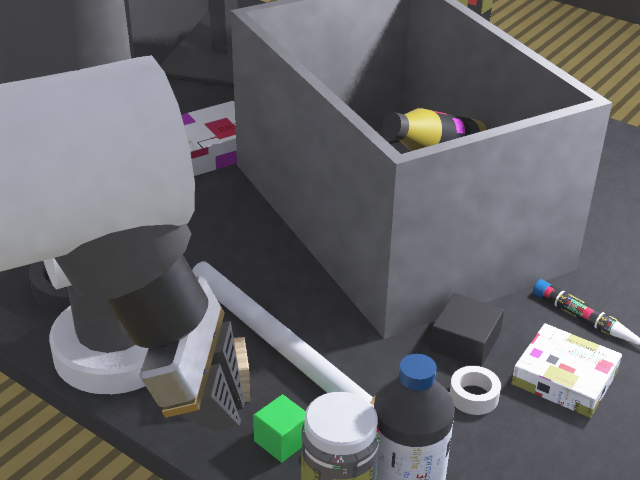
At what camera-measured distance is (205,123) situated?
1352 millimetres

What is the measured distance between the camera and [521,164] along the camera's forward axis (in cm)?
102.9

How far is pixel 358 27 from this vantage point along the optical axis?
1298 mm

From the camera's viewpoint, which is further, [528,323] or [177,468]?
[528,323]

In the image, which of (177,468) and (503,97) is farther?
(503,97)

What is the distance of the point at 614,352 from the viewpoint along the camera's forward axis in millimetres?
1026

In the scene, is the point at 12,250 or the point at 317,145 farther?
the point at 317,145

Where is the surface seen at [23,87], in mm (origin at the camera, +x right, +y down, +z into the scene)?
(-154, -79, 525)

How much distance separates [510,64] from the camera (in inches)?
45.63

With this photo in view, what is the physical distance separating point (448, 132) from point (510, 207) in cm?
15.2

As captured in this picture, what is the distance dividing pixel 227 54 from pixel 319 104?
558mm

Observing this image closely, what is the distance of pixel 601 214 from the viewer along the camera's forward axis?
126.5 centimetres

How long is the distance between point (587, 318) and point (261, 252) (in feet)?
1.240

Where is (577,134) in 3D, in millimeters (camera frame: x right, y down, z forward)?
(265, -109, 1045)

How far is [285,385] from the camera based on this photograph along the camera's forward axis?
1.020 metres

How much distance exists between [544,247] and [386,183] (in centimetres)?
24.6

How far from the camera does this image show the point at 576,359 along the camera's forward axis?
40.02 inches

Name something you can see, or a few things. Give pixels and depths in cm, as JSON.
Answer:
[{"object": "bottle", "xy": [428, 128], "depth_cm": 115.2}, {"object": "monitor", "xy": [172, 25], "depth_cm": 141.3}]
